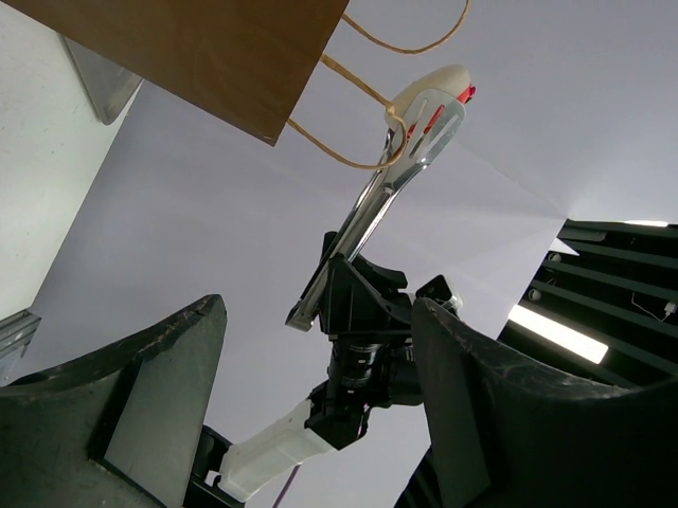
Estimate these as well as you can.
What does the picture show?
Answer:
A wrist camera view past dark gripper jaws shows another robot arm holding metal tongs near a brown bag-like object with string handles, against a plain pale backdrop.
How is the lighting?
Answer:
The pale backdrop is evenly lit, while the area at the right is dark with bright ceiling lights.
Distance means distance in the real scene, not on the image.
Checking: how far is the spot at pixel 489,76 from the spot at pixel 131,36? Reply in plain English.
Answer:
Around 21.3 in, point to point.
Depth estimate for the bag at 190,53, please. Reply in plain English.
Answer:
Maybe 10.9 in.
How long would a straight line from the spot at pixel 499,375 to the bag at 190,53 be? Reply in plain English.
Answer:
Estimated: 11.2 in.
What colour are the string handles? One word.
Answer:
Tan
